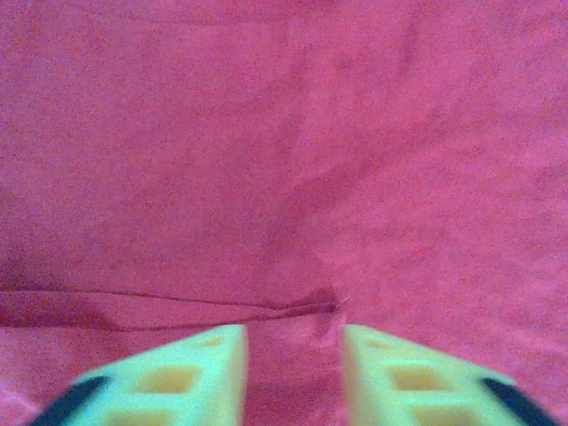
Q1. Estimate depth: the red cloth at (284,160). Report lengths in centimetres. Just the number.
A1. 14.4

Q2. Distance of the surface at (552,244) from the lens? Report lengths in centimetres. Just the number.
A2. 14.6

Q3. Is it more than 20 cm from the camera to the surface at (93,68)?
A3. nope

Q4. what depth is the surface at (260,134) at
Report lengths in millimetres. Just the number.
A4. 144

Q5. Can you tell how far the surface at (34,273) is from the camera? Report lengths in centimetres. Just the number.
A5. 14.2

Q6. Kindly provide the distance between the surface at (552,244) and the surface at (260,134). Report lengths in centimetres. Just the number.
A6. 13.2

